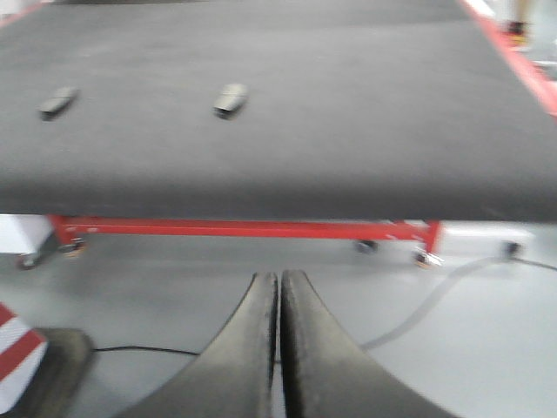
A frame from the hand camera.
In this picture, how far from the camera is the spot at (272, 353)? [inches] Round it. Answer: 3 inches
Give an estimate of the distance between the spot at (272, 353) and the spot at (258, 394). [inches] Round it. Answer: 1 inch
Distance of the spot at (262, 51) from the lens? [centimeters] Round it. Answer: 93 centimeters
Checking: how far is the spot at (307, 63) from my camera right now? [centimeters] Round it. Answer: 86 centimeters
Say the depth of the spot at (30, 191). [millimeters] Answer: 625 millimeters
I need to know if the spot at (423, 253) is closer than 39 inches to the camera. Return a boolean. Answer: False
